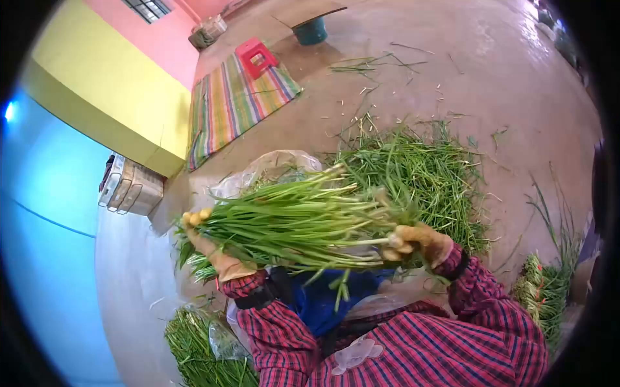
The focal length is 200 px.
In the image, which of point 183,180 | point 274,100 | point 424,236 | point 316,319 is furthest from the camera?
point 183,180

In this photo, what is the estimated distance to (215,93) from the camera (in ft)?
5.193

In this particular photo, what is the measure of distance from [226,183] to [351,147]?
2.235ft

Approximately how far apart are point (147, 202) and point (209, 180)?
78.0cm

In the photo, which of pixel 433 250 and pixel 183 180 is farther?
pixel 183 180

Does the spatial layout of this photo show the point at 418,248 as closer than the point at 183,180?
Yes

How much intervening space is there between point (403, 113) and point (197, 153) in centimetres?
141.3

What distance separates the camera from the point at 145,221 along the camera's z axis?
1.405 m

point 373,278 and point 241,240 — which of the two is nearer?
point 241,240

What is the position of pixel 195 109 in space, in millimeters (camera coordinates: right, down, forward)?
(-1146, -844, 1633)

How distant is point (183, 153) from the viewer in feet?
4.470

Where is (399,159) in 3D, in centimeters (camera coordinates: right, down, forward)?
(36.1, -13.7, 74.3)

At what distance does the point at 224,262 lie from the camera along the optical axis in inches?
11.07

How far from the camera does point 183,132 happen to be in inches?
57.08

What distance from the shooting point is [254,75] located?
1.413 metres

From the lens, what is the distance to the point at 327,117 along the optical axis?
1.046 m

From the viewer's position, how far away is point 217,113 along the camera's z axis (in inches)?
57.23

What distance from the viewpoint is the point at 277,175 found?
3.336 feet

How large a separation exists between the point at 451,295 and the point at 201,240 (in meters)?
0.475

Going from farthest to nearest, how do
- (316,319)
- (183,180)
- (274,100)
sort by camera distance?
1. (183,180)
2. (274,100)
3. (316,319)

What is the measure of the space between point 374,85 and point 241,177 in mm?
943

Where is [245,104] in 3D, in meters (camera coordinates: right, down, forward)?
(-0.472, -0.656, 1.323)

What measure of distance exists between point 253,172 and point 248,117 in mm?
506
